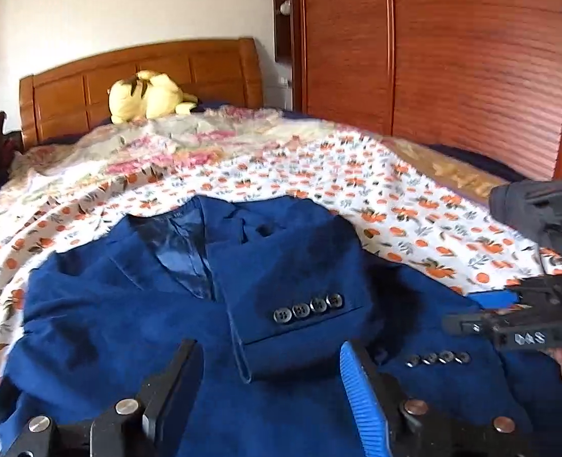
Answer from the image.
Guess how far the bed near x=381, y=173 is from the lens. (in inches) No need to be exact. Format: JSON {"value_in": 24}
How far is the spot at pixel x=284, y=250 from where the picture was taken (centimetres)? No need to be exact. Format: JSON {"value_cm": 26}
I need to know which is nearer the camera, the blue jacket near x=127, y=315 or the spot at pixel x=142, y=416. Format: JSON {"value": "spot at pixel x=142, y=416"}
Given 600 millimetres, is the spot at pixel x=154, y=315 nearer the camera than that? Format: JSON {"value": true}
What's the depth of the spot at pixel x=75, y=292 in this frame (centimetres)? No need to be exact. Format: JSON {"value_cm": 28}
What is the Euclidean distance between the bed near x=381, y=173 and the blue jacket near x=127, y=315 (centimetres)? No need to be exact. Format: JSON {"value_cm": 54}
